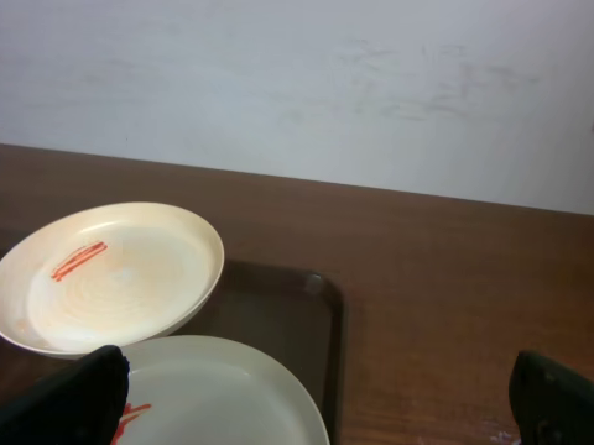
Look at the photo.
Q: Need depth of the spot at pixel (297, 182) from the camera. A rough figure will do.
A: I'd estimate 62 cm.
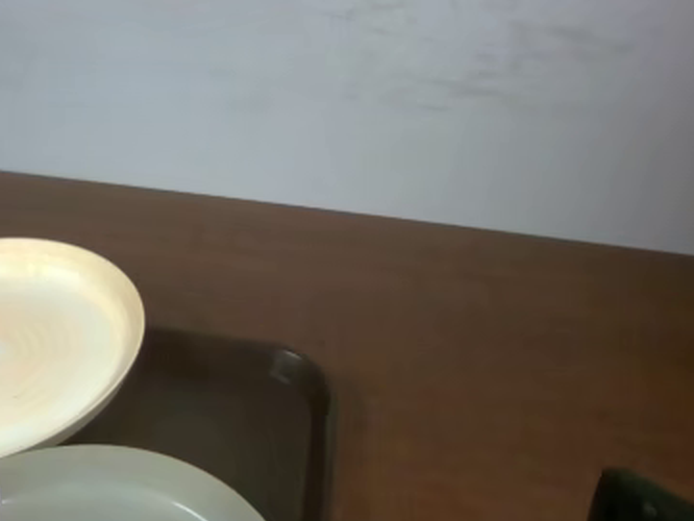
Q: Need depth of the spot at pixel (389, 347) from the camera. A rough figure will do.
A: I'd estimate 44 cm.
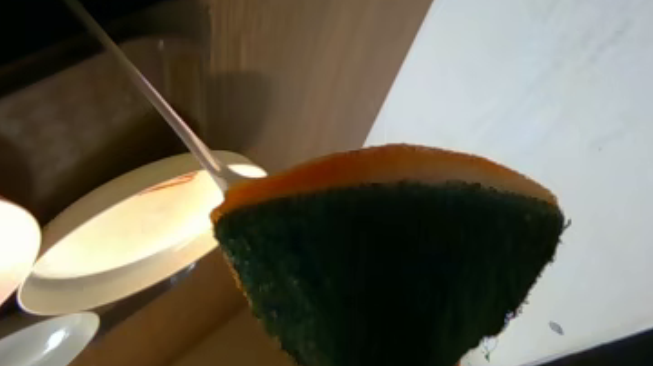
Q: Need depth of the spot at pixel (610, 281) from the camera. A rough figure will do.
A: I'd estimate 55 cm.
